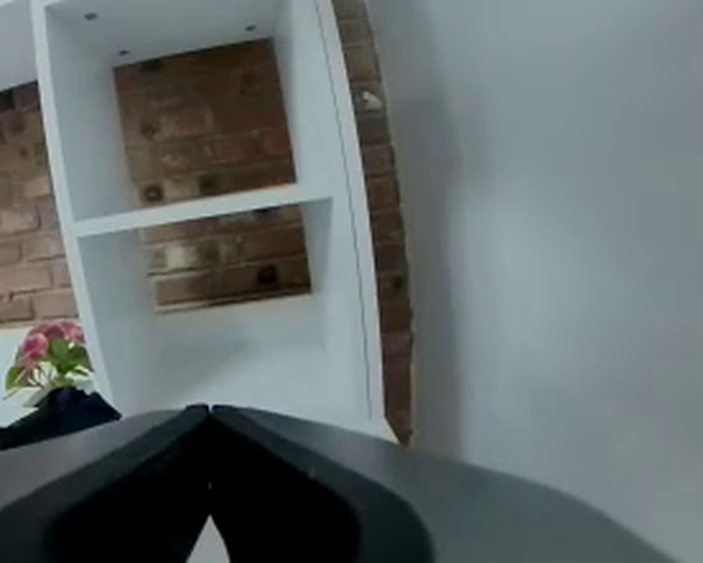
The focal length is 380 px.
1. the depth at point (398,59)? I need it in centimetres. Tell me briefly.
The range from the camera to point (398,59) is 58.8 centimetres.
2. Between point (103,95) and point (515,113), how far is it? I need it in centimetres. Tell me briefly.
As the crow flies, point (515,113) to point (103,95) is 50.7 centimetres.
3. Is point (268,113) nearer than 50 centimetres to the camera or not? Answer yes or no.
No.
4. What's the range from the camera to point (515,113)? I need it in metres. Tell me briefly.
Point (515,113) appears at a camera distance of 0.382 metres.
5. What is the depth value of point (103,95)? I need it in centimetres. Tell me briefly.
Point (103,95) has a depth from the camera of 40.2 centimetres.
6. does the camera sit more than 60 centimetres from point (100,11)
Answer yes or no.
No.
